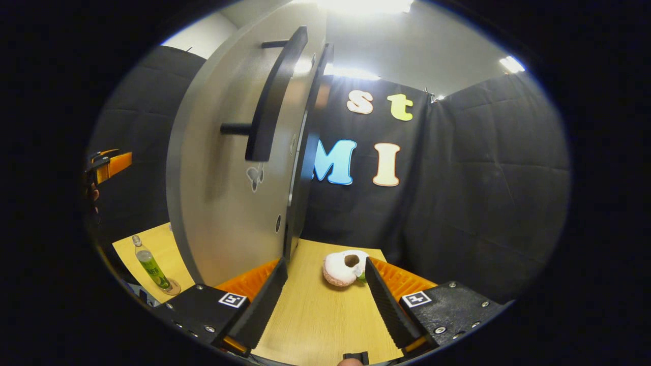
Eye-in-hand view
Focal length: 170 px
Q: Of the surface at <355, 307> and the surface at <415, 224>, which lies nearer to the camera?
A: The surface at <355, 307>.
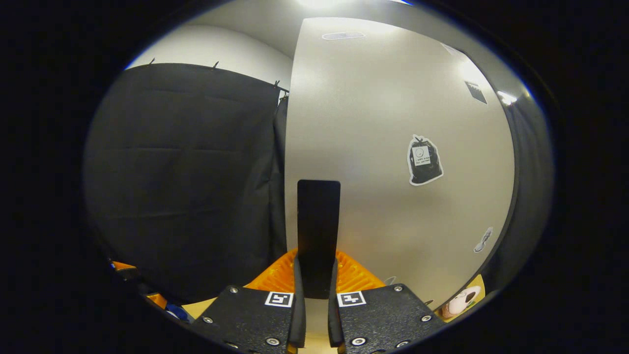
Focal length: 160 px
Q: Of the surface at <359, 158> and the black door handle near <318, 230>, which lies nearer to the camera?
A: The black door handle near <318, 230>.
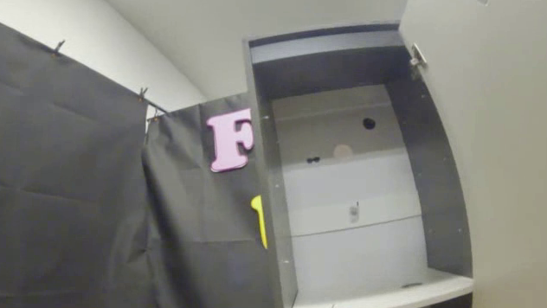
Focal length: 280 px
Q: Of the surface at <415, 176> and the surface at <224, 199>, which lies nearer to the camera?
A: The surface at <415, 176>.
